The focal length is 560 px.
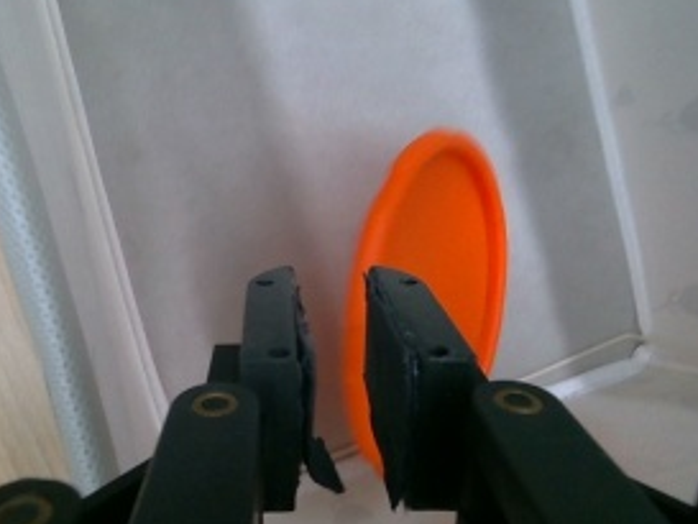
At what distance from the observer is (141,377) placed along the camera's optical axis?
251 mm

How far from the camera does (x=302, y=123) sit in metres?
0.277

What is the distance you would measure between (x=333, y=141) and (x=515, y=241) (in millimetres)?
112

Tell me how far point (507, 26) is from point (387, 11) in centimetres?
6.7

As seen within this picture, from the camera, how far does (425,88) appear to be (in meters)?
0.295

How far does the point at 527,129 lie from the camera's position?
312mm

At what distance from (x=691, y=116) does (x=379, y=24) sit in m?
0.155

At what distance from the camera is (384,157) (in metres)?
0.289

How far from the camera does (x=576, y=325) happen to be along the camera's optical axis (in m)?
0.322

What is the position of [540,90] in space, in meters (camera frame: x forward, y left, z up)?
(0.313, -0.101, 0.092)

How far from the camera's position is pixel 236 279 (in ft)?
0.879

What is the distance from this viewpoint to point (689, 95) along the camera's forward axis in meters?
0.282

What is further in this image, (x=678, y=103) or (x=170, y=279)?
(x=678, y=103)

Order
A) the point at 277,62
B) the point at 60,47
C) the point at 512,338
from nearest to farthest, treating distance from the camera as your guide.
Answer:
1. the point at 60,47
2. the point at 277,62
3. the point at 512,338

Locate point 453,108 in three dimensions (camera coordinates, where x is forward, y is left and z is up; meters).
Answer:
(0.299, -0.053, 0.080)

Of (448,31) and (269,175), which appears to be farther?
(448,31)

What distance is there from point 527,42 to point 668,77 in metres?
0.069
